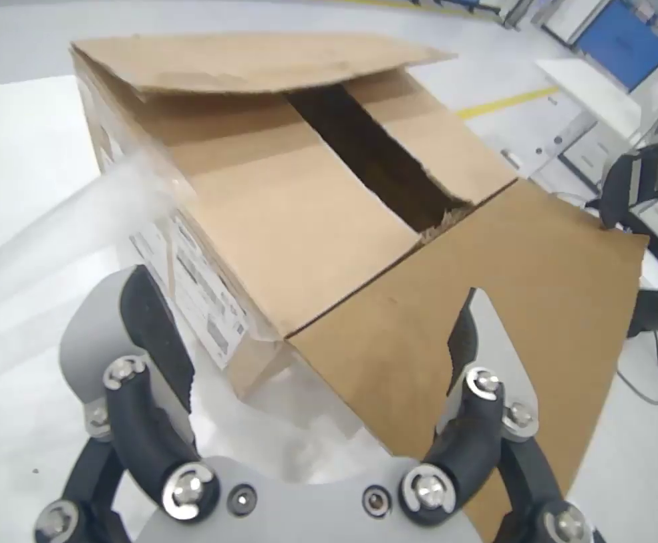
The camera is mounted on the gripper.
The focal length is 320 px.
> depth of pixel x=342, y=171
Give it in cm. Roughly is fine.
21 centimetres
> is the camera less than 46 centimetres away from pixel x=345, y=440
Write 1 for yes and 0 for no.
1
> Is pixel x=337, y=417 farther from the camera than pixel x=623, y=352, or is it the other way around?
Pixel x=623, y=352
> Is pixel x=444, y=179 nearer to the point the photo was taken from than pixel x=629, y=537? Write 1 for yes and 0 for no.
1
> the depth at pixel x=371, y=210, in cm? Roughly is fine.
20 centimetres
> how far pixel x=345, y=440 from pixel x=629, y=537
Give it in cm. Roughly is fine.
165 centimetres
